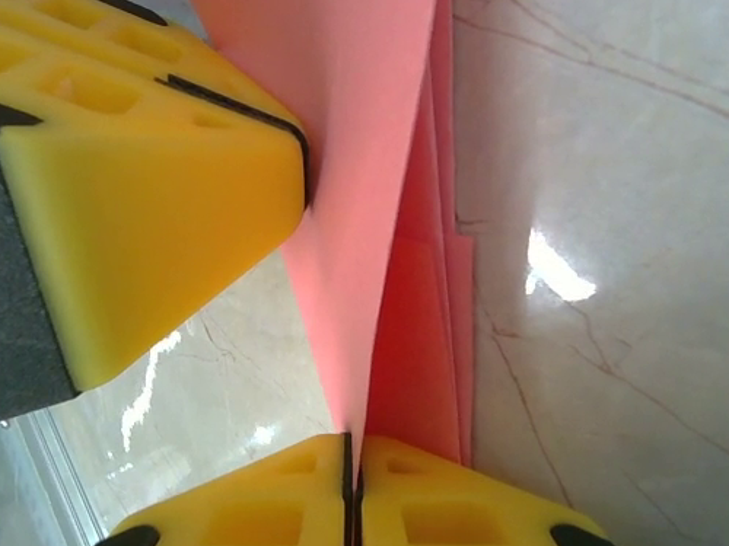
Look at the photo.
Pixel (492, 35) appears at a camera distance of 6.5 centimeters.
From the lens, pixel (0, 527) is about 42.4 centimeters away.
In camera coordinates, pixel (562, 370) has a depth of 6.9 centimeters.
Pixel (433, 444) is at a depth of 8.3 centimeters.
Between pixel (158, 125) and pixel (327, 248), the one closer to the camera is pixel (158, 125).
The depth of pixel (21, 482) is 32.6 centimeters.
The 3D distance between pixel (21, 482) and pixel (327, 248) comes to 33.2 centimeters.
